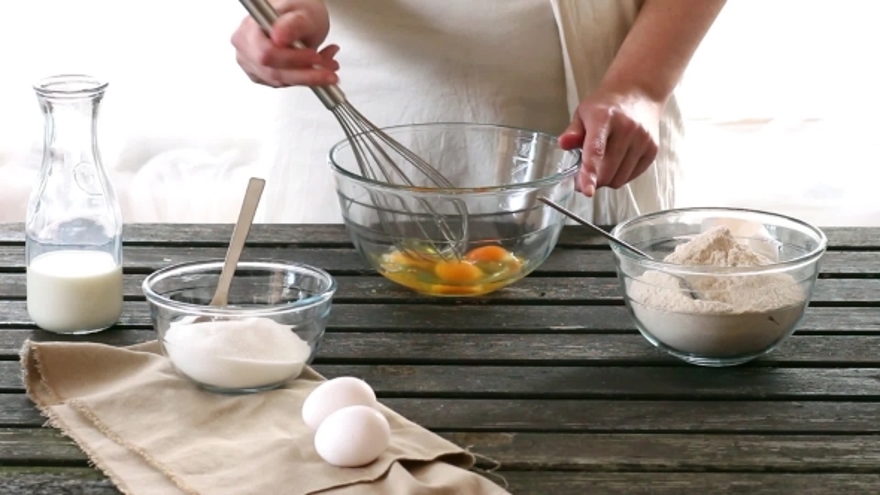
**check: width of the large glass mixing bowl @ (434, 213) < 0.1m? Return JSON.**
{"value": false}

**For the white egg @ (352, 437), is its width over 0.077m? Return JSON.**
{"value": false}

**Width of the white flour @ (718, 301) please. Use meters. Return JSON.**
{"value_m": 0.15}

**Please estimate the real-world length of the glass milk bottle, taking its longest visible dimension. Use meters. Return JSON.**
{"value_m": 0.22}

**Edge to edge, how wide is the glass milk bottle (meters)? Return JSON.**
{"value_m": 0.08}

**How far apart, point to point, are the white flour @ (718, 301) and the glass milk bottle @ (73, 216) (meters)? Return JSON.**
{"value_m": 0.56}

